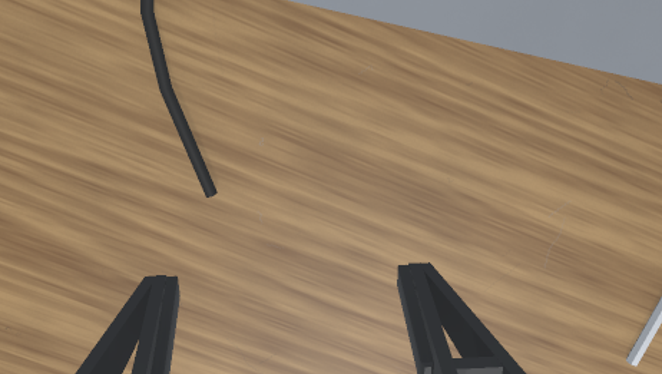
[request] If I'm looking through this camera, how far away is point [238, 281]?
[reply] Approximately 13.9 inches.
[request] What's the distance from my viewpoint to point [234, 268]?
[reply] Maybe 13.8 inches.
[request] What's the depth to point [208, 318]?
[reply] Roughly 14.1 inches.
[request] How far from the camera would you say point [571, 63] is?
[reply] 12.9 inches.
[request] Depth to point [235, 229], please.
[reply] About 13.5 inches from the camera.
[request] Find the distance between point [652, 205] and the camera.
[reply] 14.0 inches, roughly.
